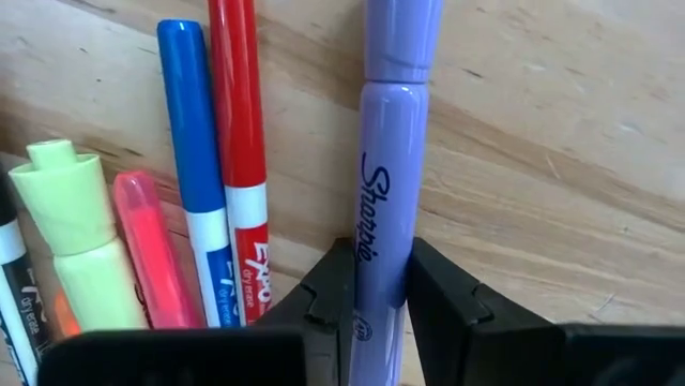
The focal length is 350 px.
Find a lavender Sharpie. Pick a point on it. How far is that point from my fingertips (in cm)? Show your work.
Where the fingertips would meet: at (380, 252), depth ≈ 10.9 cm
Lavender Sharpie: at (386, 193), depth ≈ 8.4 cm
Forward = object depth - fingertip depth = 8.4 - 10.9 = -2.5 cm
Right of the fingertips ≈ -0.1 cm
Down from the fingertips ≈ -1.8 cm
Total distance = √(forward² + right² + down²) = √((-2.5)² + (-0.1)² + (-1.8)²) = 3.1 cm
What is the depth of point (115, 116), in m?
0.089
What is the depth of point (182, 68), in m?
0.078
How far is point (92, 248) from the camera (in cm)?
9.2
